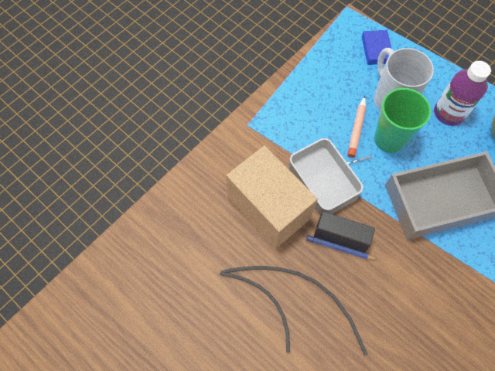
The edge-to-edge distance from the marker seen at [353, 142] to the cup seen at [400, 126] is 23 millimetres.
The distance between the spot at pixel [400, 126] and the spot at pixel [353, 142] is 101 millimetres.
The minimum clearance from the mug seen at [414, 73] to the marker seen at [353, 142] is 17 millimetres.
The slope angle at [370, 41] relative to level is 0 degrees.
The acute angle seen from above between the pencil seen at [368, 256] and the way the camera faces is 73 degrees.
